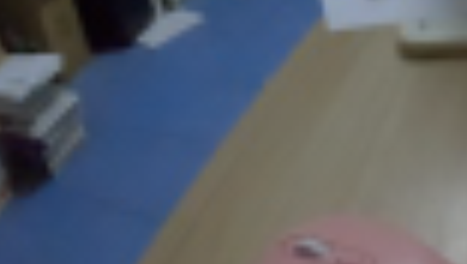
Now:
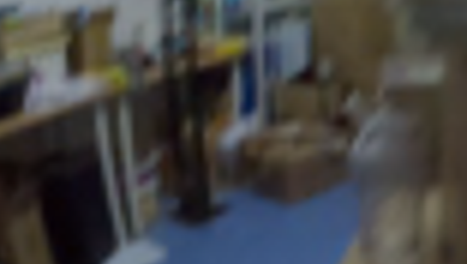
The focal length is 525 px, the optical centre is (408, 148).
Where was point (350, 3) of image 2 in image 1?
out of view
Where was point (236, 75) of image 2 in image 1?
out of view
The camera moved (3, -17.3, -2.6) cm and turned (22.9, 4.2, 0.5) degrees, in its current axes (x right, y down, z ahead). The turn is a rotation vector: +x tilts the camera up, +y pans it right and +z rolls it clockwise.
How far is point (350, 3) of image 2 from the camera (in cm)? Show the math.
Match in image 1: out of view, so can't triangulate
Depth: about 326.9 cm
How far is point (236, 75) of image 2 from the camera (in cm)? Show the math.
Match in image 1: out of view, so can't triangulate
Depth: about 316.4 cm
